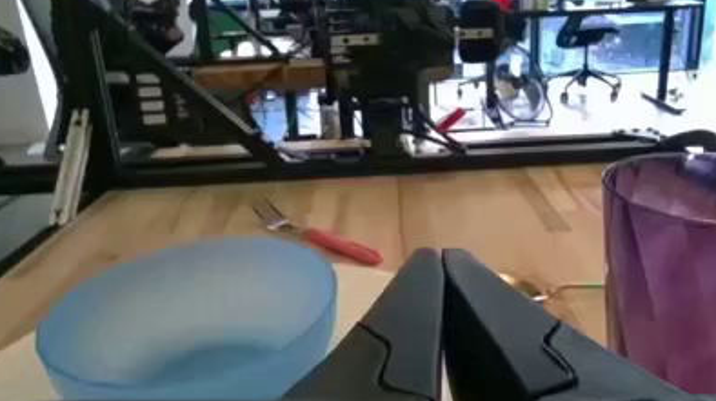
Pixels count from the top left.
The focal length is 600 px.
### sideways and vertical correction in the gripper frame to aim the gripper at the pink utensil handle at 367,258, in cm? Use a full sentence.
Aligning the claw with the pink utensil handle at 367,258 in gripper coordinates takes 3.5 centimeters to the left and 20.0 centimeters down.

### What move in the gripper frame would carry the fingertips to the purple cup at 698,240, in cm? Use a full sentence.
Measured from the fingertips in gripper coordinates, the purple cup at 698,240 lies 9.3 centimeters to the right, 3.4 centimeters down and 8.5 centimeters forward.

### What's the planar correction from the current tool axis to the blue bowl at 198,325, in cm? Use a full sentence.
The in-plane displacement from the gripper axis to the blue bowl at 198,325 amounts to 14.9 centimeters to the left and 18.8 centimeters down.

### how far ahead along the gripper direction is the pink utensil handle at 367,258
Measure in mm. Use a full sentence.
The approach depth from the fingertips to the pink utensil handle at 367,258 is about 381 millimeters.

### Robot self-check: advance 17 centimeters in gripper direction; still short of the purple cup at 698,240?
No.

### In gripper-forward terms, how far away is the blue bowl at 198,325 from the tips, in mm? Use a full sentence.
Along the tool axis, the blue bowl at 198,325 sits beyond the tool tip by 259 millimeters.

